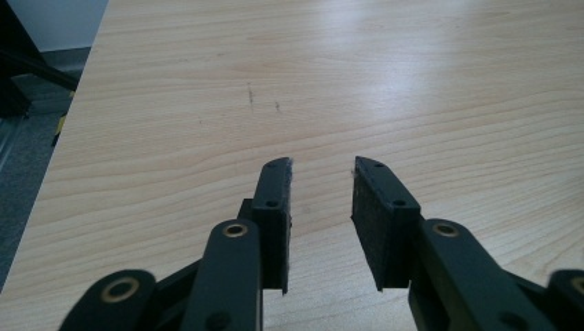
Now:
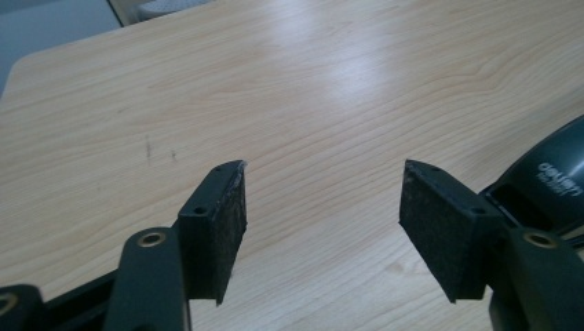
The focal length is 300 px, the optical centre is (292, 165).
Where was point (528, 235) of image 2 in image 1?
on the gripper
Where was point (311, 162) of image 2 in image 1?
[424, 142]
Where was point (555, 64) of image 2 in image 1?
out of view
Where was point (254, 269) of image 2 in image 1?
hidden
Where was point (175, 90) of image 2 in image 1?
[276, 46]
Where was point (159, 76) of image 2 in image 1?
[258, 30]
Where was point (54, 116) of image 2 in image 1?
[152, 46]
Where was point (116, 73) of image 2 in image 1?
[214, 19]
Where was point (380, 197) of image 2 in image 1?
[501, 191]
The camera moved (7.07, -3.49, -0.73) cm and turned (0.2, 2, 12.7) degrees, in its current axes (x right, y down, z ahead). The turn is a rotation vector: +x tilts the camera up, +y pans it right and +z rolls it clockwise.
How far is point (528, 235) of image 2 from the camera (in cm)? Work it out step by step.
In image 1: it moves with the camera, so can't triangulate
Depth by eye ~ 6.4 cm
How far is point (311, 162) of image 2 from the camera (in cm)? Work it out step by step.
In image 1: (424, 142)
Lens distortion: small
Without the rotation = (424, 142) rotated by (-0.2, -2, -12.7) degrees = (404, 116)
Disparity in x = 404 - 311 = 93 px
Pixels from centre = 404 - 292 = 112 px
Depth = (focal length * move right - pixels from centre * move ahead) / disparity = (300 * 7.07 - 112 * (-0.73)) / 93 = (2121 - (-81.76)) / 93 = 2202.76 / 93 = 23.7 cm
